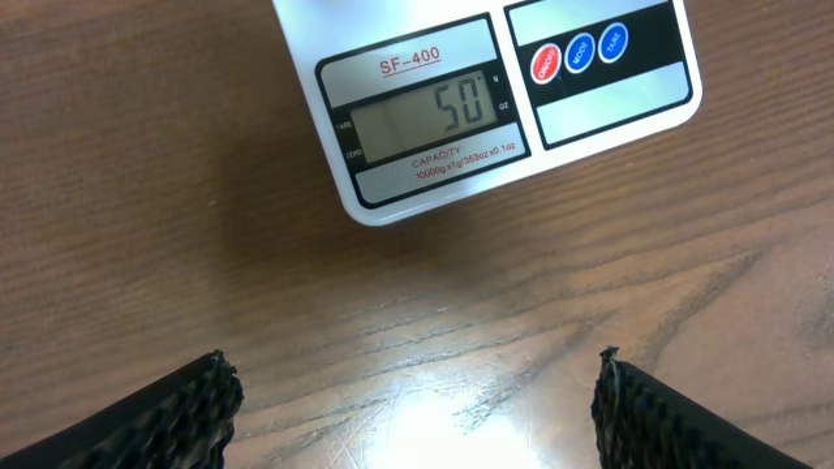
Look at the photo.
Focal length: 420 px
In the wrist camera view, aligning the jaws with the display takes a move of 1.1 cm right and 4.6 cm up.
Measured from the fingertips, the scale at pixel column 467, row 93 is 10.6 cm away.
The forward offset of the display from the gripper's fingertips along the approach axis is 8.8 cm.
